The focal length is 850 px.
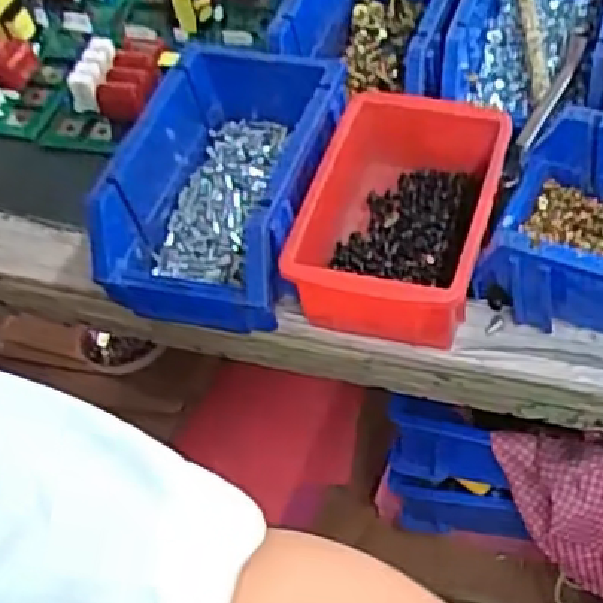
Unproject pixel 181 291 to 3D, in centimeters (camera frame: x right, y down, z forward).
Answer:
(-6.1, -0.3, 48.3)

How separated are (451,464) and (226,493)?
1.177ft

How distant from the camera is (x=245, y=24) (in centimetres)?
67.3

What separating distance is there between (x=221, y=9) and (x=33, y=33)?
0.13m

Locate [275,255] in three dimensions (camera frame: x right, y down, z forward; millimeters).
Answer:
(-11, -22, 458)

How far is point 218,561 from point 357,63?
39.0 cm

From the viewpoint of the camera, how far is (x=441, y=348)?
0.47 metres

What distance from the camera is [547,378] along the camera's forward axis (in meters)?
0.44

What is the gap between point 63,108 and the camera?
65.7 centimetres

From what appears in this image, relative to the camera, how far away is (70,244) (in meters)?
0.57

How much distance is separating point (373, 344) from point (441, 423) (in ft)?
0.51

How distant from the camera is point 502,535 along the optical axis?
2.345 ft

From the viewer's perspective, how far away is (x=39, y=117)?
2.156ft

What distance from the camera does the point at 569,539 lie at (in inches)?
23.23

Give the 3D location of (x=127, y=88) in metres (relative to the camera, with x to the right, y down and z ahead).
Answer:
(-0.109, -0.137, 0.625)

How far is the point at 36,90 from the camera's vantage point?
26.39 inches
